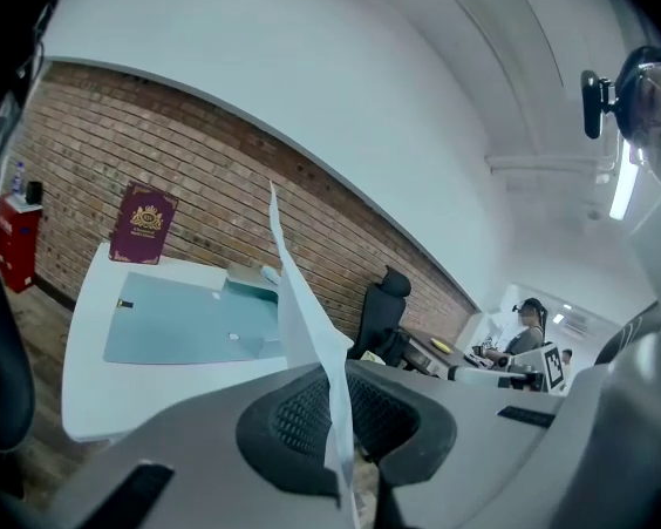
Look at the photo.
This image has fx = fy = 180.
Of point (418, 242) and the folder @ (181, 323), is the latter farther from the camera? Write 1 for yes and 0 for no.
0
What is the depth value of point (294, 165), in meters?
about 0.893m
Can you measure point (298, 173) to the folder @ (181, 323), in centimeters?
about 88.2cm
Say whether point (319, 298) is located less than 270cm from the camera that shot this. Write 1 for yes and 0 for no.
1
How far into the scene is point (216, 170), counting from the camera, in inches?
about 29.3in
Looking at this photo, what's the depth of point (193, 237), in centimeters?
about 77.2cm
